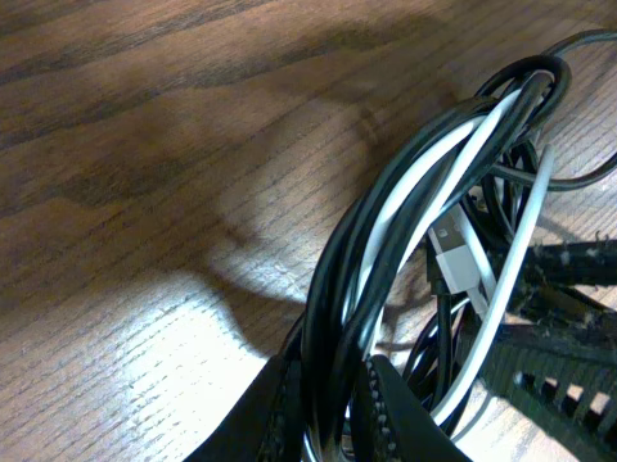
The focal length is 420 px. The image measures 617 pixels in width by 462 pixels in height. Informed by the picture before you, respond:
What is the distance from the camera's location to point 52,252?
4.36 inches

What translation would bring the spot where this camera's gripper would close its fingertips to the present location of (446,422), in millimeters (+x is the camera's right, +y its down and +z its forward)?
(38, 25, 30)

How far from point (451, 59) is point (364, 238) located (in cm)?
9.7

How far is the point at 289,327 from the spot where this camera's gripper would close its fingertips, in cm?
4.5

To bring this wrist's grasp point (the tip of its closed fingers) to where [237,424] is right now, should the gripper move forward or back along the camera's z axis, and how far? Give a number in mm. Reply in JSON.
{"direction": "back", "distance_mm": 31}

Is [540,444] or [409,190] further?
[540,444]

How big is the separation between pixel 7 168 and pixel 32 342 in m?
0.045

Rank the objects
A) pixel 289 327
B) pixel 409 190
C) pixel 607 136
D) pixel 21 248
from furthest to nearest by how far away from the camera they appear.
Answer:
pixel 607 136 > pixel 289 327 > pixel 21 248 > pixel 409 190

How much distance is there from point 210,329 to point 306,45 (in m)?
0.092

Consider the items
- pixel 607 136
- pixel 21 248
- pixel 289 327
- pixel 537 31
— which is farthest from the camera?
pixel 607 136

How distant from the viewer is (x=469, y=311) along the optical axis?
0.437 feet

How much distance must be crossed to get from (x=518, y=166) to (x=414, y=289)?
0.187 ft

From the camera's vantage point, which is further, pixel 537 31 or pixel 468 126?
pixel 537 31

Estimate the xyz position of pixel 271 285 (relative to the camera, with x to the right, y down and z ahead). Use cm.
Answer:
(-1.1, 1.7, 13.5)

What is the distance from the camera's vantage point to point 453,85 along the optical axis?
0.150 metres

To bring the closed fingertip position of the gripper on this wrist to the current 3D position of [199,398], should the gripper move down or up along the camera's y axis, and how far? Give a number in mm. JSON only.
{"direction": "down", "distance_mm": 18}

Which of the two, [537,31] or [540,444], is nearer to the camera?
[537,31]

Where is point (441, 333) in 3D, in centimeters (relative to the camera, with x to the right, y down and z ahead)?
(4.3, 3.3, 13.1)

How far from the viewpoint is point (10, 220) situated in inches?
4.20

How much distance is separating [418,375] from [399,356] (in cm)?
2.1

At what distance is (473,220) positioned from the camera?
5.26 inches

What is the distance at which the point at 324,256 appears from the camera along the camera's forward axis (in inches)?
3.55

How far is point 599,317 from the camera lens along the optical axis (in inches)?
4.36

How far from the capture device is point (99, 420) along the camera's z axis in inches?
4.77

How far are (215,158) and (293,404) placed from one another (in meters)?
0.074

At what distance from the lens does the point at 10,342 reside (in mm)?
110

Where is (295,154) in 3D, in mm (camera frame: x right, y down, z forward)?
(-4, -24, 131)
